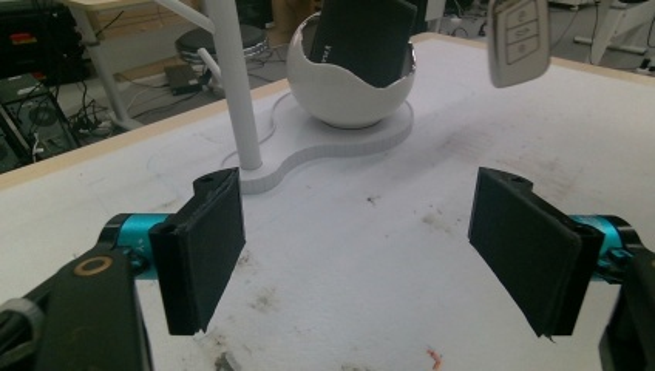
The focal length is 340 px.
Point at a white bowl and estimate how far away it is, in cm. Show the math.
Location: (335, 96)
Opposite edges: (287, 58), (406, 96)
Span in the image = sqrt((406 - 287)^2 + (96 - 58)^2) = 125 px
Physical span: about 12.6 cm
Depth = focal length * physical span / span in the image = 340 * 12.6 / 125 = 34.3 cm
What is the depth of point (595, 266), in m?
0.070
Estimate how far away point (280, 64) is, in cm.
244.2
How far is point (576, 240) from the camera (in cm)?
6.8
